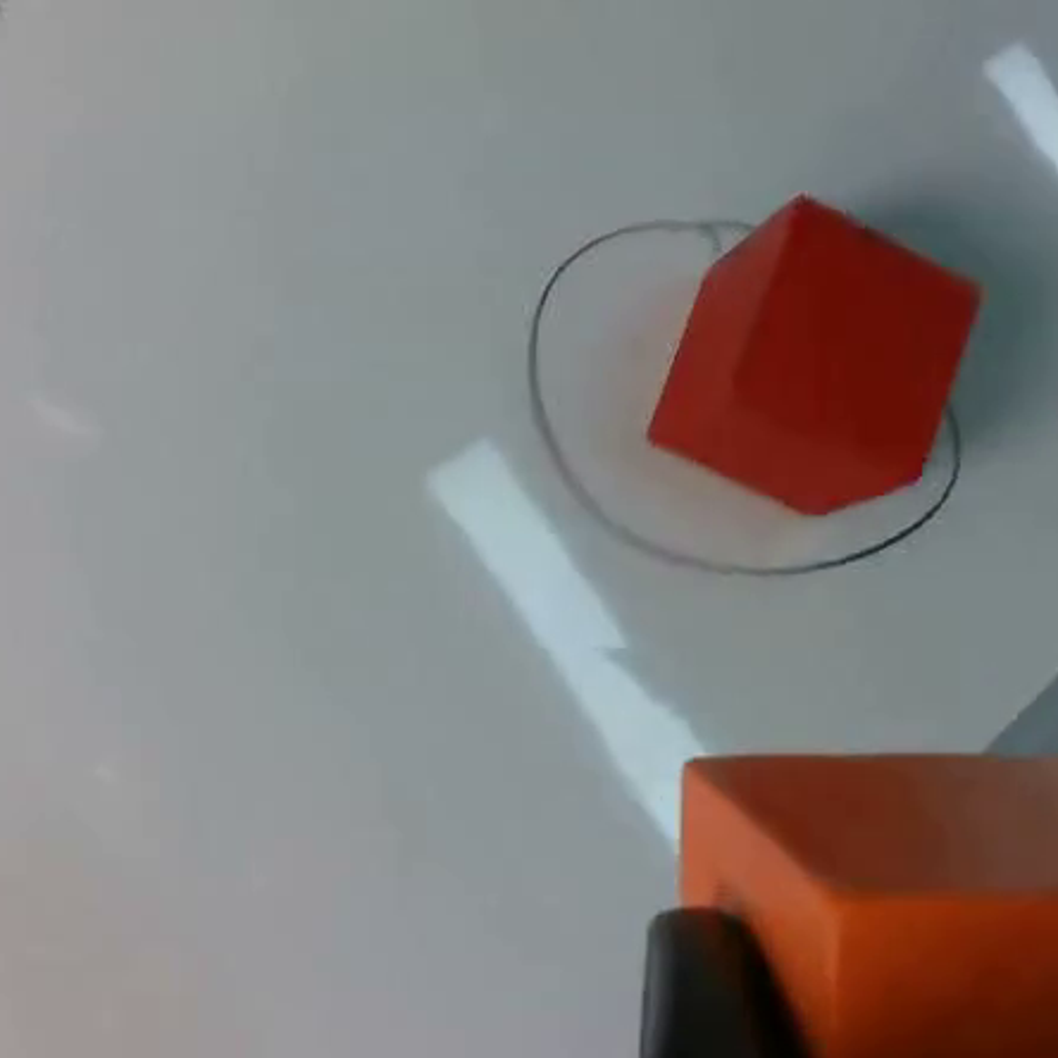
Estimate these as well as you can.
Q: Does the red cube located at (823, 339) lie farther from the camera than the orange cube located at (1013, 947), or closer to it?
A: farther
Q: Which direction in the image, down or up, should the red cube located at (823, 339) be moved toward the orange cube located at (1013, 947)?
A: down
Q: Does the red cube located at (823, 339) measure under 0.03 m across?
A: no
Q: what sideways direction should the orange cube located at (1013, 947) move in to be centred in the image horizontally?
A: left
